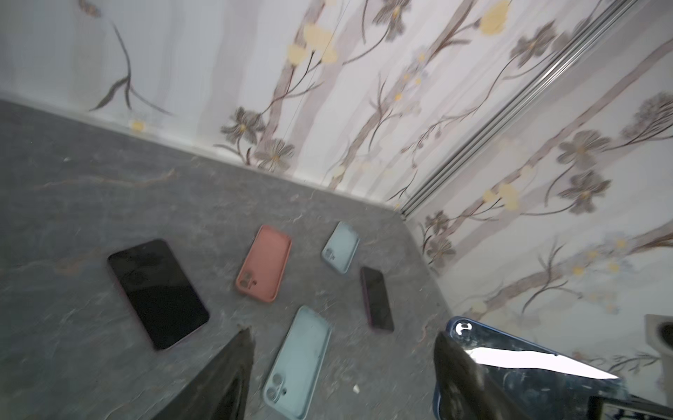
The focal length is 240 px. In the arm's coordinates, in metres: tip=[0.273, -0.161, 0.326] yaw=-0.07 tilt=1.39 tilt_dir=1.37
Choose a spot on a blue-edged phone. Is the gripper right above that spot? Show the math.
Blue-edged phone: at (510, 345)
Spot straight below the gripper: below the picture
Error right in the picture ≈ 0.156 m
Error up in the picture ≈ 0.033 m
Picture right, in the arm's axes = (cos(yaw), sin(yaw)) = (cos(-0.07), sin(-0.07)) = (0.998, -0.070)
Picture up, in the arm's axes = (-sin(yaw), cos(yaw)) = (0.070, 0.998)
Move = error right * picture right + error up * picture up = 0.156 * (0.998, -0.070) + 0.033 * (0.070, 0.998) = (0.158, 0.022) m
Goal = tip + move = (0.273, -0.161) + (0.158, 0.022) = (0.431, -0.139) m
Length of the move = sqrt(0.158^2 + 0.022^2) = 0.160 m
Lined up (within 0.02 m)? 0.160 >= 0.02, so no
